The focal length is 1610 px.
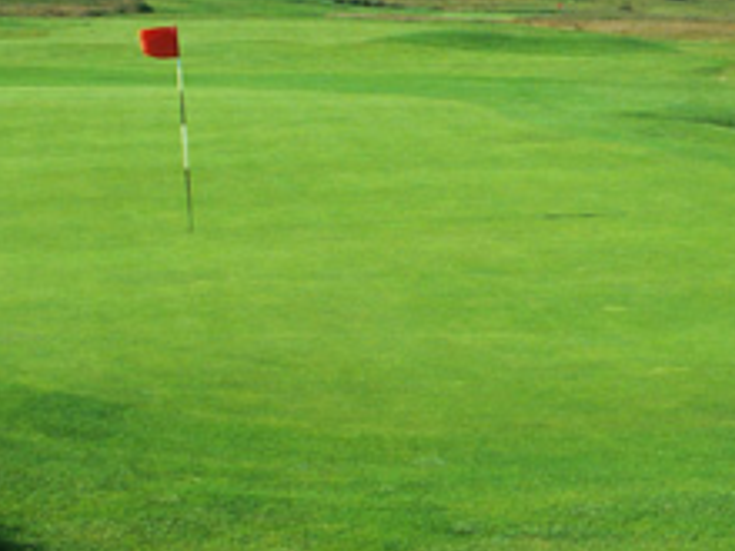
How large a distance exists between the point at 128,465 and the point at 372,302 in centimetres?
359

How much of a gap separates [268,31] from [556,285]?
90.6ft

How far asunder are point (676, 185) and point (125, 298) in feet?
22.3

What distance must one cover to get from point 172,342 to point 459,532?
3.60m

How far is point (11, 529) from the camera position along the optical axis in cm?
753

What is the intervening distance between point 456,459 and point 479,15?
55170mm

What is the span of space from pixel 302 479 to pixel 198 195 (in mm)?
8050

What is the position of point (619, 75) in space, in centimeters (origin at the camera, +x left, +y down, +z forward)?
(-464, -371, 2960)

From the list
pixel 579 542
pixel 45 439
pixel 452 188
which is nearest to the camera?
pixel 579 542

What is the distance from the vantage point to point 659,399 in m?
9.23

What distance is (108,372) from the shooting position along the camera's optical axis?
9866 mm

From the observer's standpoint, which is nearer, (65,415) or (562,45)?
(65,415)

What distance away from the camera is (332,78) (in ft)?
93.0

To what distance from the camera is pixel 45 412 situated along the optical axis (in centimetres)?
910

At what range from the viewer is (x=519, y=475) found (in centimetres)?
807

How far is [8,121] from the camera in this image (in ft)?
69.2

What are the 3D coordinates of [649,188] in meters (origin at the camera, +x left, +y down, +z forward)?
(-2.85, -0.89, 16.19)

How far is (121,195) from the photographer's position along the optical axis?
16003 millimetres

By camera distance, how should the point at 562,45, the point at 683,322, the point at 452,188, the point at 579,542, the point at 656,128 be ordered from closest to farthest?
the point at 579,542 → the point at 683,322 → the point at 452,188 → the point at 656,128 → the point at 562,45

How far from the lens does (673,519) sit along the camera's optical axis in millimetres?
7484

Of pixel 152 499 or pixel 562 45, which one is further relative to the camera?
pixel 562 45

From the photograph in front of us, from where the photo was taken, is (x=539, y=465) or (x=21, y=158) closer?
(x=539, y=465)

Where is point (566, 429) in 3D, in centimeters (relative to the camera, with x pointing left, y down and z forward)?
(-108, 84, 873)
